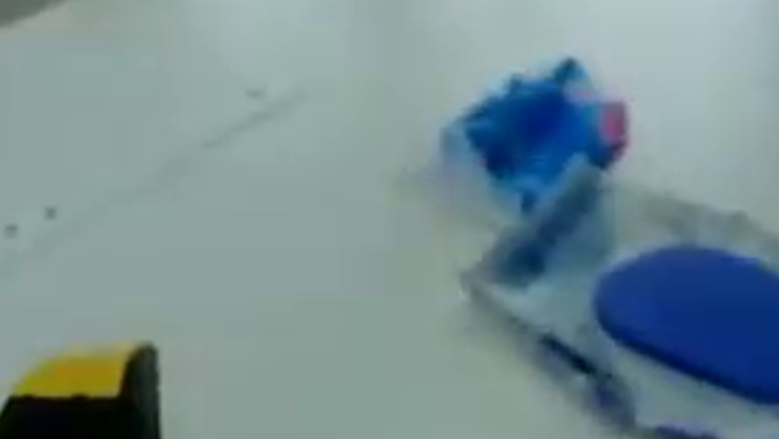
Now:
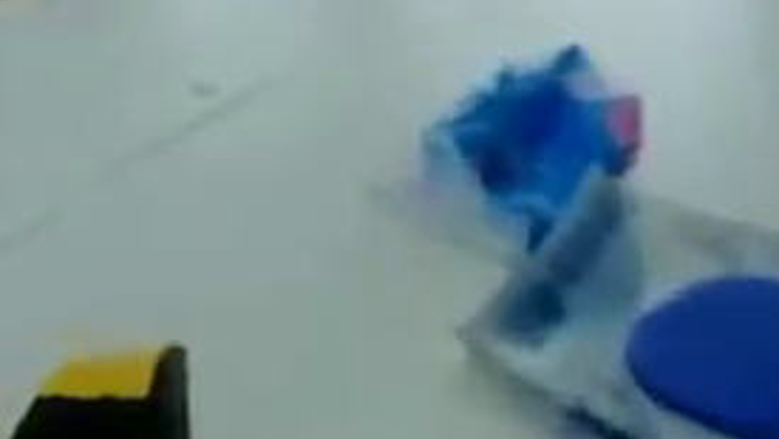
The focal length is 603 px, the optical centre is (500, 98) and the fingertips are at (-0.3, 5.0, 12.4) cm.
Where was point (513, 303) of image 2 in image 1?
[507, 258]
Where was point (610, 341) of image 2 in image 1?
[581, 289]
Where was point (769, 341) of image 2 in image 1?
[710, 296]
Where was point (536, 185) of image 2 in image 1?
[532, 170]
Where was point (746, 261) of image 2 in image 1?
[699, 235]
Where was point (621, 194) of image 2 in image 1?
[598, 179]
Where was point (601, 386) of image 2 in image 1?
[571, 322]
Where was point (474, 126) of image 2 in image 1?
[483, 123]
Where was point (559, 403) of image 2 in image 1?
[536, 332]
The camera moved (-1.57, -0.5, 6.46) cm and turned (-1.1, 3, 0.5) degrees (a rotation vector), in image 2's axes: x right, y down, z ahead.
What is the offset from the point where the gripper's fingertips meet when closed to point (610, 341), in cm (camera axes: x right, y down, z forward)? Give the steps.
In image 1: (581, 289)
Lens distortion: too large to triangulate
Depth by eye ≈ 19.9 cm
Right of the camera ≈ 3.9 cm
Down from the camera ≈ 8.6 cm
From the fingertips = (right, down, depth) - fingertips = (3.9, 8.6, 19.9) - (-0.3, 5.0, 12.4) = (4.2, 3.6, 7.5) cm
Is that point where the fingertips would close? no
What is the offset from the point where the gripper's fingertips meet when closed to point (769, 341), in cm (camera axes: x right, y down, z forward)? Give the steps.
In image 1: (710, 296)
Lens distortion: too large to triangulate
Depth by eye ≈ 19.1 cm
Right of the camera ≈ 9.8 cm
Down from the camera ≈ 8.8 cm
From the fingertips = (right, down, depth) - fingertips = (9.8, 8.8, 19.1) - (-0.3, 5.0, 12.4) = (10.1, 3.8, 6.7) cm
Is that point where the fingertips would close? no
